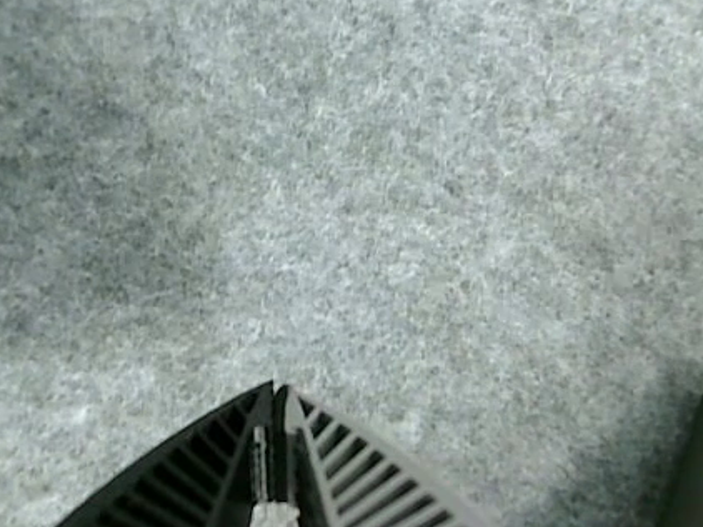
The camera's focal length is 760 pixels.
Query: Range to the surface at (450, 139) in cm? Return JSON.
Result: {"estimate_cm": 17.4}
Query: What's the distance from my viewpoint to the surface at (528, 14) in cm? Return JSON.
Result: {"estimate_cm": 17.6}
Query: If I'm looking through this camera, how far away is the surface at (633, 309) in cm? Return JSON.
Result: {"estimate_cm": 18.7}
Query: What is the depth value of the surface at (382, 19) in cm? Return JSON.
Result: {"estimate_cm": 16.9}
Query: Please report the distance between the lens and the surface at (615, 286). Use cm. Return JSON.
Result: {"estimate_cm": 18.6}
Query: how far away is the surface at (390, 9) from the camera in this shot
Use cm. Return JSON.
Result: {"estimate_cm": 17.0}
Query: what is distance of the surface at (515, 287) to the camera
Use cm. Return JSON.
Result: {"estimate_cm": 18.0}
